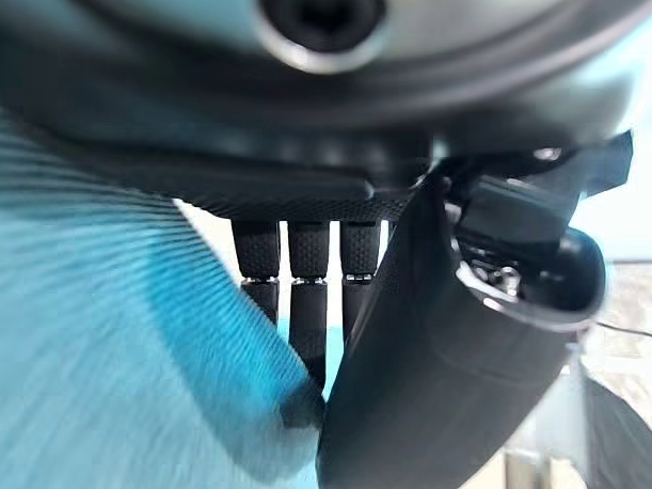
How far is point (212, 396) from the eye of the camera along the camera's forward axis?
0.257 ft

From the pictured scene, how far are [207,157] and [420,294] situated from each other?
0.046m

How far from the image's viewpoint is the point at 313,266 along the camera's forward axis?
131mm

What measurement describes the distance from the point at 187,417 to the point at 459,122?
8.0 centimetres

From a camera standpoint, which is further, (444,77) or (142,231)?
(142,231)

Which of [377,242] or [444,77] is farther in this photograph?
[377,242]

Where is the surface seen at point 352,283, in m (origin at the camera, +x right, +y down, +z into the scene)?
(0.011, 0.016, 0.131)

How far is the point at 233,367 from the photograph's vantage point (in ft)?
0.268

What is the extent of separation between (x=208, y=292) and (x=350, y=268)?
0.212ft

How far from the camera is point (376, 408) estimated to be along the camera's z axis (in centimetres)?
7.3

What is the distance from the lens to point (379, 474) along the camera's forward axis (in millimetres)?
77

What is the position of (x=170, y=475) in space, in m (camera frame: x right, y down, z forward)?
(-0.032, 0.047, 0.066)

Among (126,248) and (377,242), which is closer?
(126,248)

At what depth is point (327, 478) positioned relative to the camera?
0.088m

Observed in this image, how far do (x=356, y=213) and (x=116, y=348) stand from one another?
60mm

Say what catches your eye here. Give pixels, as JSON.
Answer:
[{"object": "blue cloth", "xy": [129, 369]}]

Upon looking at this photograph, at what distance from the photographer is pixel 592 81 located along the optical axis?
0.147 ft

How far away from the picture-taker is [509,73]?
4.5 cm
